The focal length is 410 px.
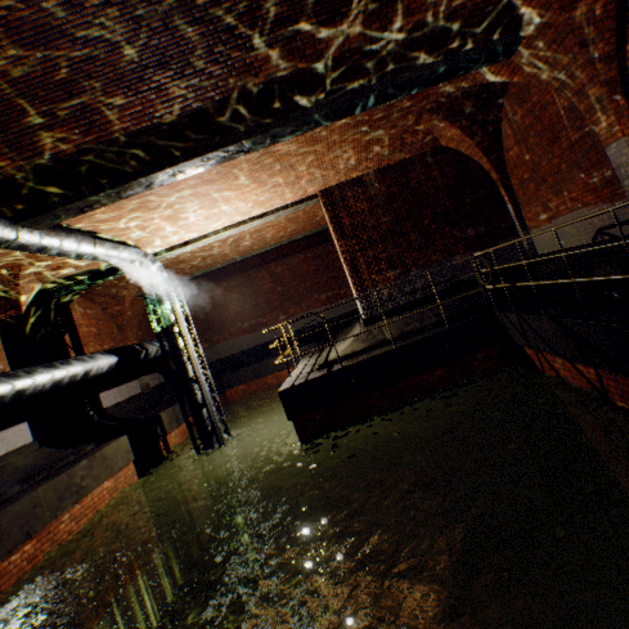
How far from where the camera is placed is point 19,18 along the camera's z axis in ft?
12.1

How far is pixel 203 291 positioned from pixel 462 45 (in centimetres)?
1811

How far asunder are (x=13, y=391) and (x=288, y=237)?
33.9ft

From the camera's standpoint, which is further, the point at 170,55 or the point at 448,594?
the point at 448,594

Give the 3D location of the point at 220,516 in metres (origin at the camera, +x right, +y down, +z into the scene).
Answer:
(-2.42, 5.26, 11.67)

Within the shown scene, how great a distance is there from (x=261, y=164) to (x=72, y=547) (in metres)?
8.66

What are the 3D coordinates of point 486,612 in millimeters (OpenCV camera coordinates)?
(3187, 5404, 7847)

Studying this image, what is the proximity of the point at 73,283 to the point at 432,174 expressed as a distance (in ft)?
34.5

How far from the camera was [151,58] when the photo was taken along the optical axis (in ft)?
15.4

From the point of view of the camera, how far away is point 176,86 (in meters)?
5.24

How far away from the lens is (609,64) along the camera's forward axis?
5.72 metres

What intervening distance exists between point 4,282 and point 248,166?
6.92m

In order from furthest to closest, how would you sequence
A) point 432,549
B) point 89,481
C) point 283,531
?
point 283,531 > point 89,481 > point 432,549

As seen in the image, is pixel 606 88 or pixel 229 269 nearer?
pixel 606 88

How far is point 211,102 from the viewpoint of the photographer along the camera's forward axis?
567 centimetres

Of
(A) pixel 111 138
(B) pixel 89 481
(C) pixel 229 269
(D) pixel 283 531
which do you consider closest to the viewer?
(A) pixel 111 138

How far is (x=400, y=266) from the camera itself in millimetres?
11114

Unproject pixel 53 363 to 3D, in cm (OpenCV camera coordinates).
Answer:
(-573, 102, 973)

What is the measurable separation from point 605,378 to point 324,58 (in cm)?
587

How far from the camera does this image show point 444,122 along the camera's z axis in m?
9.44

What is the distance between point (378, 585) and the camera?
9.08m

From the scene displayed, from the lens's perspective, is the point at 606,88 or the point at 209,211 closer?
the point at 606,88

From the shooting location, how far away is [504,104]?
9.23m
